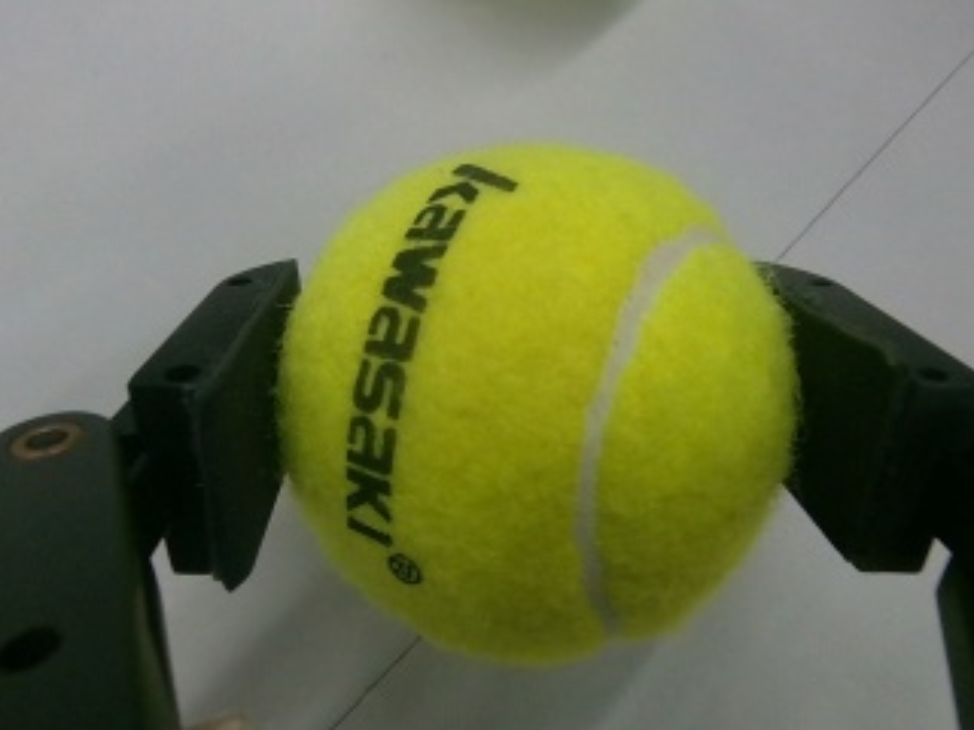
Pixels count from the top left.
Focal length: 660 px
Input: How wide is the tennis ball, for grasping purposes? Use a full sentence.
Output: The real-world width of the tennis ball is close to 6.3 cm.
